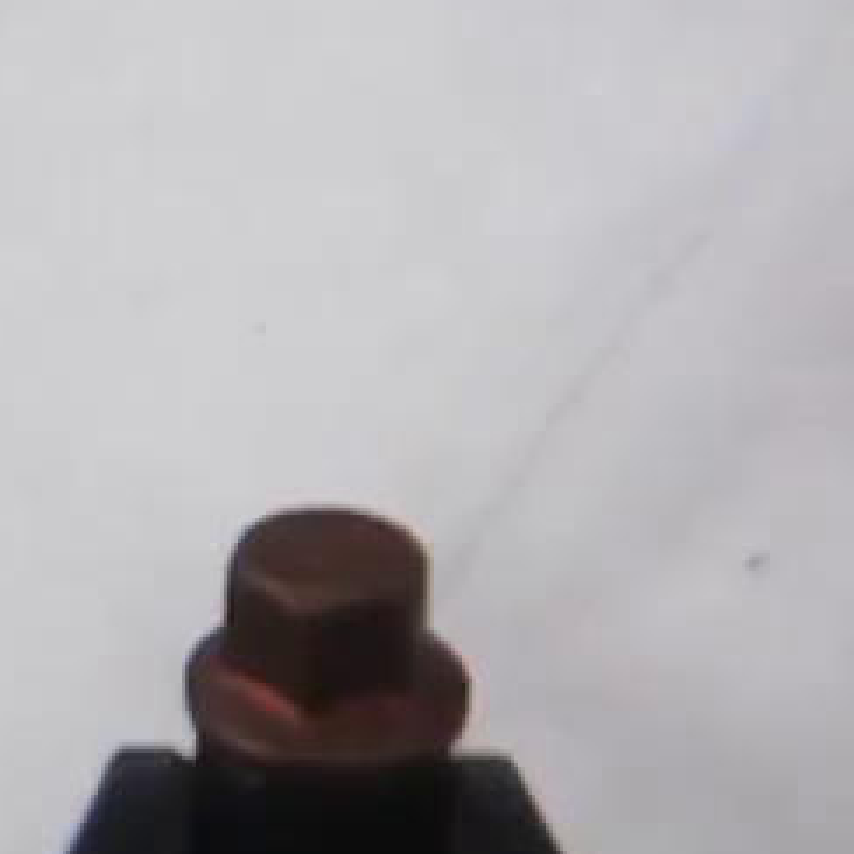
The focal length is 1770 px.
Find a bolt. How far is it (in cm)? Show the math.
Position in the image: (327, 666)
Edge pixels: (329, 512), (329, 761)
Apparent size = 761 − 512 = 249 px
Actual size ≈ 1.5 cm
Distance from the camera = focal length × actual size / apparent size = 1770 × 1.5 / 249 = 10.7 cm
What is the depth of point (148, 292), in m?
0.507
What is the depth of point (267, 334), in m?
0.479
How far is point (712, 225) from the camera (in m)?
0.435
